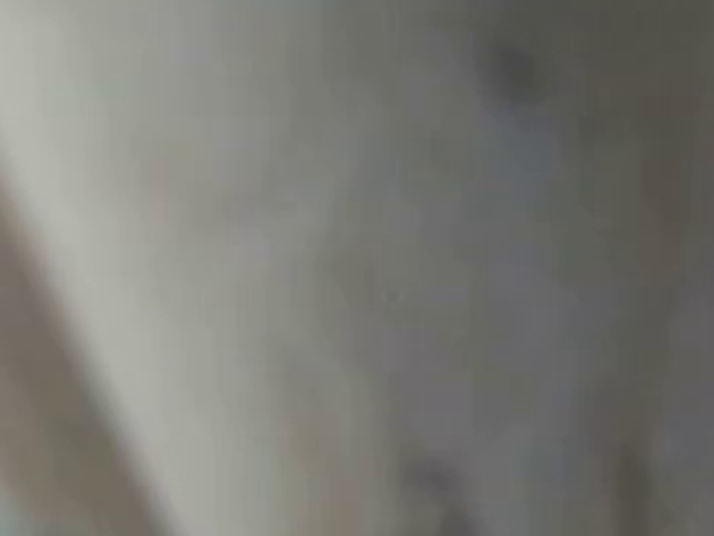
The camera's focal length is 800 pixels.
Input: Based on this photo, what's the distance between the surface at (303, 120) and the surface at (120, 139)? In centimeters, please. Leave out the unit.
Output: 0.9
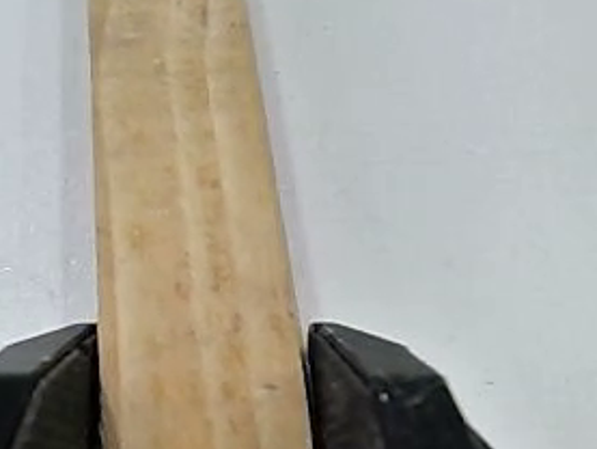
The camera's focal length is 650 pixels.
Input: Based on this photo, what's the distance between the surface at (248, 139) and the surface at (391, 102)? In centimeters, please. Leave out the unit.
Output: 4.0
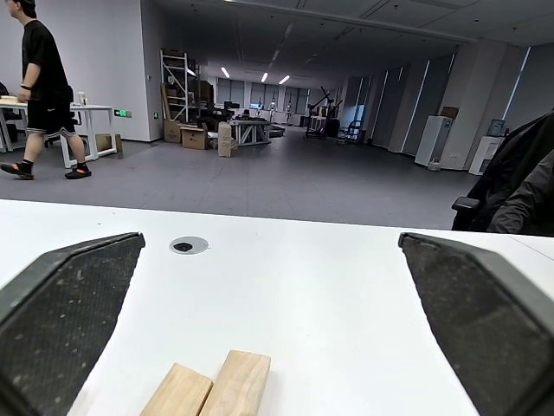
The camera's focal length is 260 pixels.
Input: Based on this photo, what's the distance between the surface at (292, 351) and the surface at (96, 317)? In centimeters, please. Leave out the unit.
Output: 22.1
